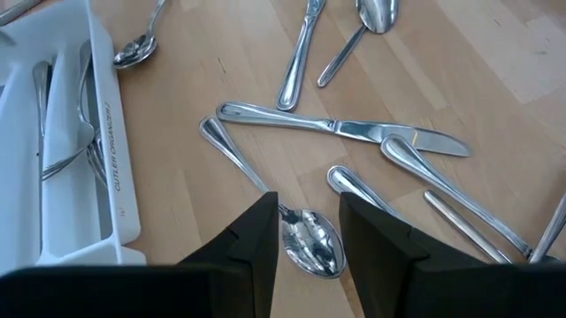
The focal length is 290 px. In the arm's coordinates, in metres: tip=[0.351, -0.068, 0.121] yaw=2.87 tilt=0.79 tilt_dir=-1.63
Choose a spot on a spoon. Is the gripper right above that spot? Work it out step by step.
Spoon: at (311, 238)
Going straight down, the gripper lands at: (326, 244)
Offset right in the image ≈ -0.010 m
Offset up in the image ≈ 0.003 m
Image right, in the arm's axes = (cos(yaw), sin(yaw)) = (cos(2.87), sin(2.87)) = (-0.963, 0.268)
Image up, in the arm's axes = (-sin(yaw), cos(yaw)) = (-0.268, -0.963)
Move = offset right × image right + offset up × image up = -0.010 × (-0.963, 0.268) + 0.003 × (-0.268, -0.963) = (0.009, -0.006) m
Goal = tip + move = (0.351, -0.068) + (0.009, -0.006) = (0.360, -0.074) m
Length of the move = √(0.009² + (-0.006)²) = 0.011 m
Lined up (within 0.02 m)? 0.011 < 0.02, so yes
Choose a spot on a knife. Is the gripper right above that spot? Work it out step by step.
Knife: at (234, 111)
Going straight down, the gripper lands at: (326, 244)
Offset right in the image ≈ -0.079 m
Offset up in the image ≈ 0.122 m
Image right, in the arm's axes = (cos(yaw), sin(yaw)) = (cos(2.87), sin(2.87)) = (-0.963, 0.268)
Image up, in the arm's axes = (-sin(yaw), cos(yaw)) = (-0.268, -0.963)
Move = offset right × image right + offset up × image up = -0.079 × (-0.963, 0.268) + 0.122 × (-0.268, -0.963) = (0.043, -0.139) m
Goal = tip + move = (0.351, -0.068) + (0.043, -0.139) = (0.394, -0.207) m
Length of the move = √(0.043² + (-0.139)²) = 0.145 m
Lined up (within 0.02 m)? 0.145 ≥ 0.02, so no
